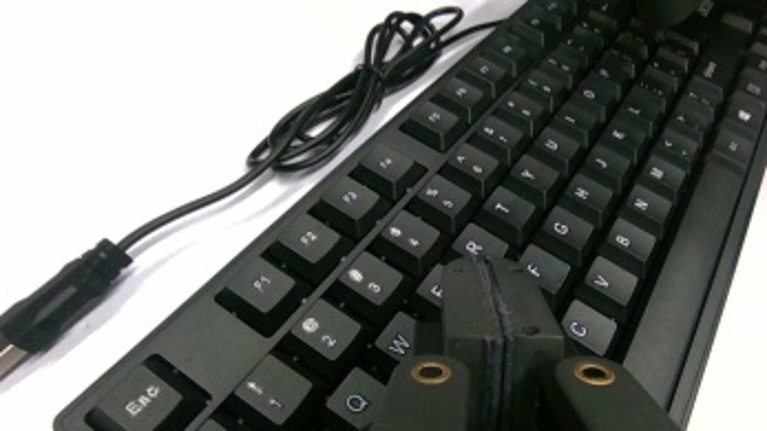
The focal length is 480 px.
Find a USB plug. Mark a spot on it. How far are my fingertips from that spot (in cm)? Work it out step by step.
Where the fingertips would meet: at (480, 296), depth ≈ 11.4 cm
USB plug: at (45, 314), depth ≈ 12.8 cm
Ahead = object depth - fingertip depth = 12.8 - 11.4 = 1.4 cm
Right of the fingertips ≈ -11.6 cm
Down from the fingertips ≈ 0.6 cm
Distance = sqrt(ahead^2 + right^2 + down^2) = sqrt(1.4^2 + (-11.6)^2 + 0.6^2) = 11.7 cm
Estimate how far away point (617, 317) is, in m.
0.142
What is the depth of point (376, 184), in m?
0.155
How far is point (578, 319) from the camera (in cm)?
13.6
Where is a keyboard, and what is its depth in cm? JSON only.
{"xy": [571, 160], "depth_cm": 17.3}
